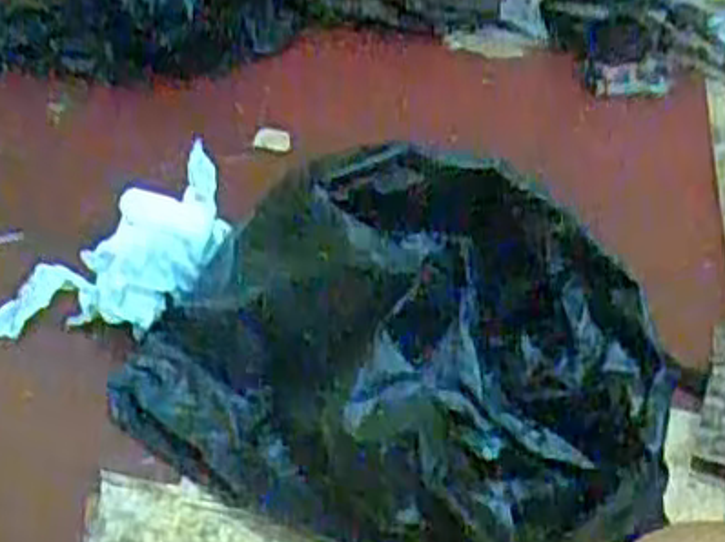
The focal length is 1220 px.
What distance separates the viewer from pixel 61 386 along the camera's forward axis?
2.527 ft

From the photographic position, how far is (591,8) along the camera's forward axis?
1554 mm

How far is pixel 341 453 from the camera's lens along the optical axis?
68.1cm

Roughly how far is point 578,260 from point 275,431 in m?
0.209

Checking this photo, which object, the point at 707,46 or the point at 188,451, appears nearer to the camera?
the point at 188,451

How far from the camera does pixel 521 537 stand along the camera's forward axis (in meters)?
0.657

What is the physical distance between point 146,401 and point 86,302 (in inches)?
3.99

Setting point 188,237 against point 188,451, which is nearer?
point 188,451

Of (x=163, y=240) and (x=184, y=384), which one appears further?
(x=163, y=240)

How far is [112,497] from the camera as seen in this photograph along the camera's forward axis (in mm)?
676

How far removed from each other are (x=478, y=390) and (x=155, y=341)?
233 mm

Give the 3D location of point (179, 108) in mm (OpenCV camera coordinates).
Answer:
(-124, -110, 833)

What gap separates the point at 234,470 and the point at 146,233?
0.212 meters

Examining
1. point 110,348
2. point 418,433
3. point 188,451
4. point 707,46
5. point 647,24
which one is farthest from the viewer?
point 707,46

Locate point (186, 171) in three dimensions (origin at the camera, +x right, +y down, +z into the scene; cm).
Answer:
(-13.1, -7.4, 91.3)

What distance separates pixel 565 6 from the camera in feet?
5.054

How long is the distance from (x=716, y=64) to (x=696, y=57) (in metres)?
0.068

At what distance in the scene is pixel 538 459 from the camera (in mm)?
691

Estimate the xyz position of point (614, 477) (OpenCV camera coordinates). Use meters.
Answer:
(0.142, 0.116, 0.678)

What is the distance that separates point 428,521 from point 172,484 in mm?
155

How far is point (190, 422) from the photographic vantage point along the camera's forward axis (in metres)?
0.737

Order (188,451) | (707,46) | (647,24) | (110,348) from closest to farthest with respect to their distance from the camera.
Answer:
(188,451) < (110,348) < (647,24) < (707,46)

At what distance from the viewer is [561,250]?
734mm
